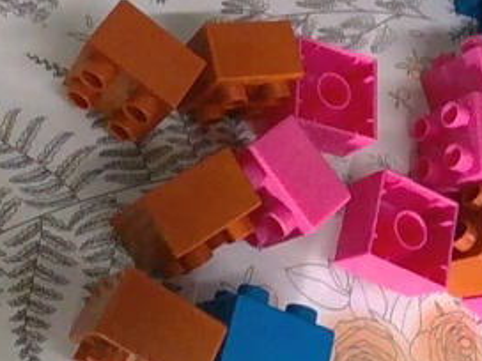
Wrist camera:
[request] If the orange-brown brick @ [135, 71] stays put and the pink brick @ [399, 225] is nudged sideways toward it, is the pink brick @ [399, 225] nudged right or left?
[reply] left
[request] After turning this image 90 degrees to the right, is the orange-brown brick @ [135, 71] in the bottom or top half?
[reply] top
